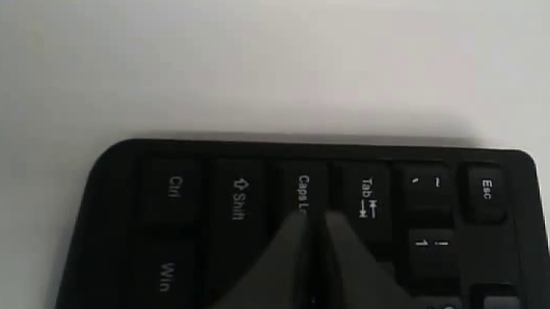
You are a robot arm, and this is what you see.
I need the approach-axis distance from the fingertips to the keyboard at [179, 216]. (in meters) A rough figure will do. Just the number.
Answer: 0.03
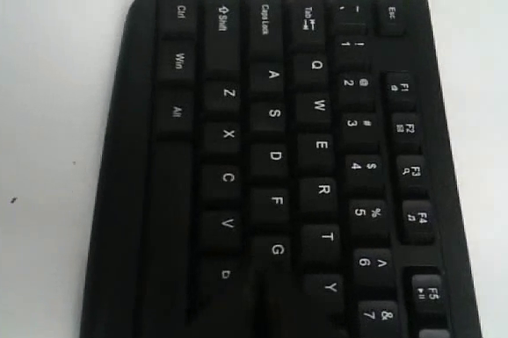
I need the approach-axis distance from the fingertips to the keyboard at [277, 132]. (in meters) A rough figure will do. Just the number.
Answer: 0.07
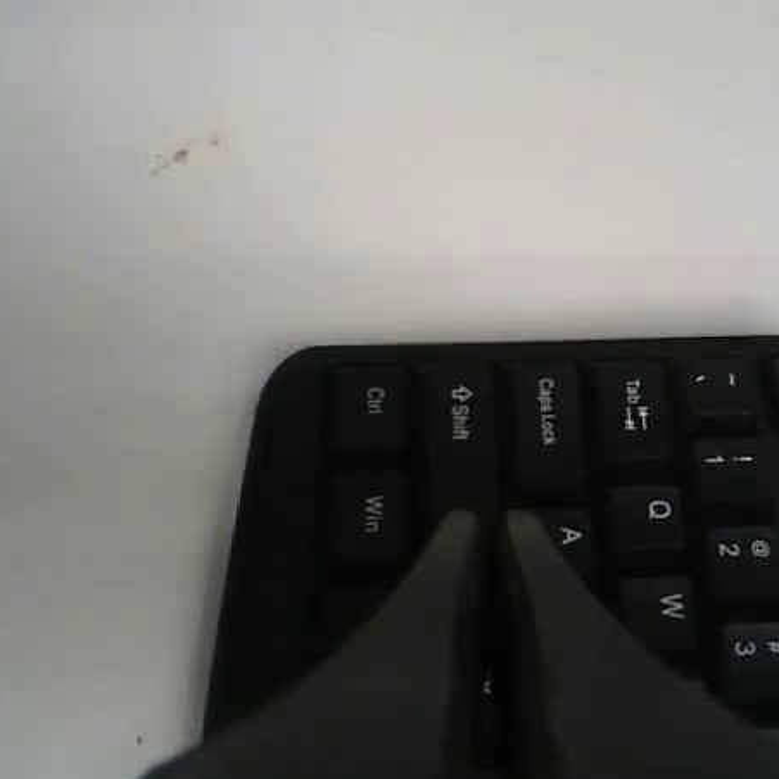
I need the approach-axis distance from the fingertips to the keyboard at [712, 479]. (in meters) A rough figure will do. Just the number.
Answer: 0.06
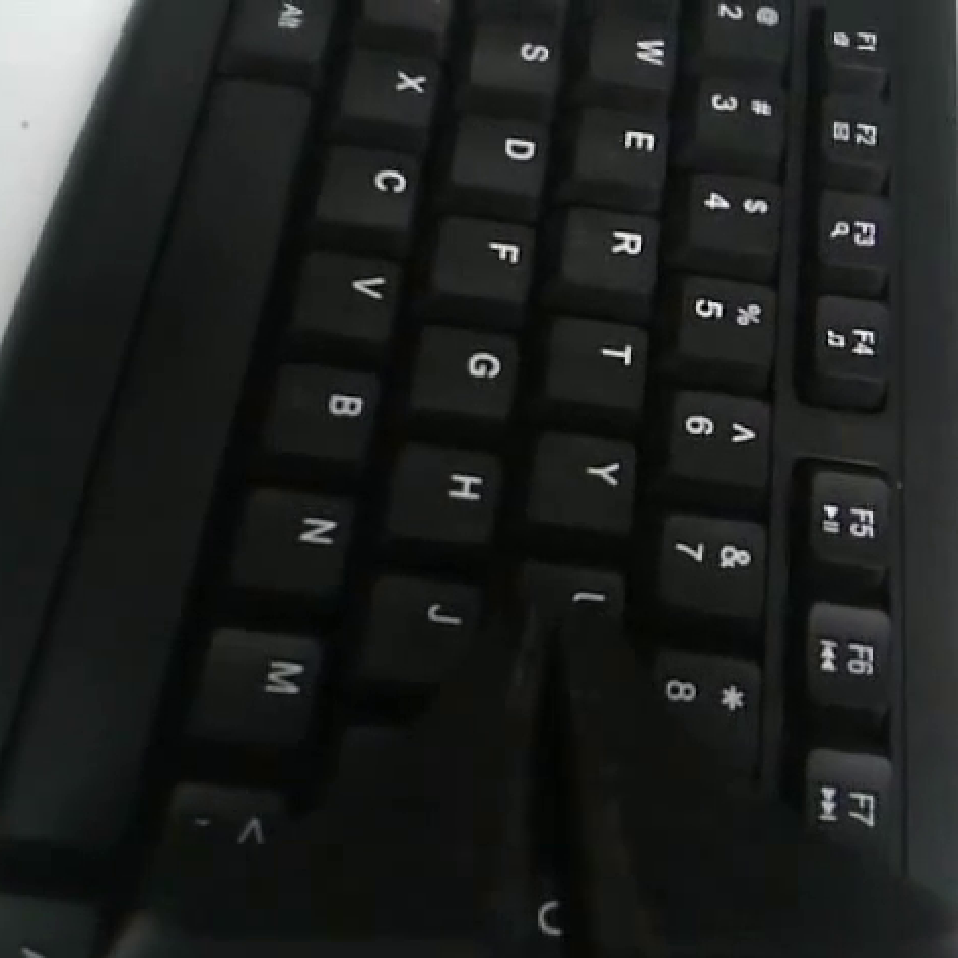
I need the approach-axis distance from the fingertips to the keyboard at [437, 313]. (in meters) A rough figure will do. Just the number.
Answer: 0.05
